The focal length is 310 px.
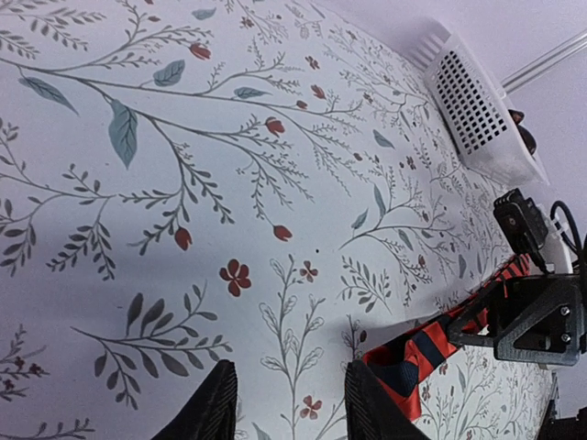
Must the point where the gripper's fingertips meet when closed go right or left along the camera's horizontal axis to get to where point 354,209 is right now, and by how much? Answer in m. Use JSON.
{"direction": "right", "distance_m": 0.045}

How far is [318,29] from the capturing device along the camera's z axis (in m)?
0.304

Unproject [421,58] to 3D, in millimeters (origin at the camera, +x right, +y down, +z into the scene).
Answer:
(233, -282, 478)

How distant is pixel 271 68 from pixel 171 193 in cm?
13.8

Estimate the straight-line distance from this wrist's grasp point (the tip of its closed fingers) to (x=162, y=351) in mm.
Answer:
56

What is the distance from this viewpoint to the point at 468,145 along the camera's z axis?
40.7 cm

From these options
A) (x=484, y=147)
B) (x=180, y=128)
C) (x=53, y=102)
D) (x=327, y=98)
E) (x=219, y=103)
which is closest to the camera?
(x=53, y=102)

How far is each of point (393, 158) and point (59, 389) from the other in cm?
30.1

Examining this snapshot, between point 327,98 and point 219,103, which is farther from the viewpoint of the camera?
point 327,98

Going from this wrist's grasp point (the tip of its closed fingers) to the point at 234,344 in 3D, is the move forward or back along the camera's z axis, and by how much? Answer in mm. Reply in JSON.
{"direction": "forward", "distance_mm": 39}

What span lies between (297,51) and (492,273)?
0.368 meters

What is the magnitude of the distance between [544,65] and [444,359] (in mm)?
771

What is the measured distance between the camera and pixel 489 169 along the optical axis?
417mm

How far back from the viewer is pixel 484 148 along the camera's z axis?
15.01 inches

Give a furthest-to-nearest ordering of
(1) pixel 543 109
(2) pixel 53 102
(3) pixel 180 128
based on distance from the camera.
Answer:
1. (1) pixel 543 109
2. (3) pixel 180 128
3. (2) pixel 53 102

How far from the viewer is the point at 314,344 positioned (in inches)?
6.20

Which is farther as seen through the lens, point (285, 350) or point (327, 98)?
point (327, 98)

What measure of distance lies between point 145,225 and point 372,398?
112mm

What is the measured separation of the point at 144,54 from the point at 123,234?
113 mm

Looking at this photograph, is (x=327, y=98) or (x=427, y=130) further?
(x=427, y=130)

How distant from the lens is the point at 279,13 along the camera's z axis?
269 mm

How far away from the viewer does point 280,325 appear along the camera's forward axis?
0.150 meters

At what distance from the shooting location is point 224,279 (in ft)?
0.465

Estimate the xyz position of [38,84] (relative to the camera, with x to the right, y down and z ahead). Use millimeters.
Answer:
(-127, -66, 112)

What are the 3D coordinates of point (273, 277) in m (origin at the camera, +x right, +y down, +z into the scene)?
(-0.009, 0.032, 0.159)

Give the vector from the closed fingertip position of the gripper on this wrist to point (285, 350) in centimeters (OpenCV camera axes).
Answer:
(-0.3, 1.6, 5.2)

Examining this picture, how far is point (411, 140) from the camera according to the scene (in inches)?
13.01
